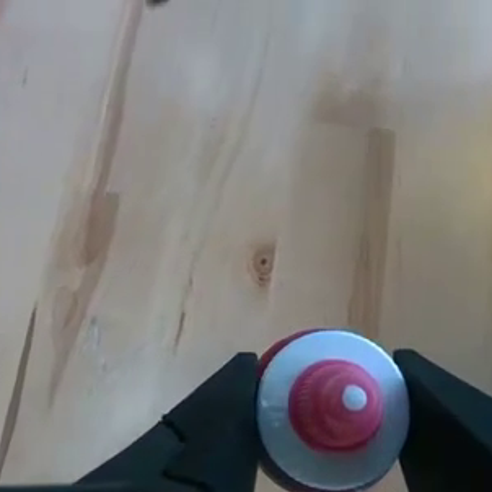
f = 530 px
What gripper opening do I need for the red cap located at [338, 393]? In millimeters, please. I'd estimate 15 mm.
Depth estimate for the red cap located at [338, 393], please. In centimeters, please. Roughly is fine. Its depth is about 9 cm.
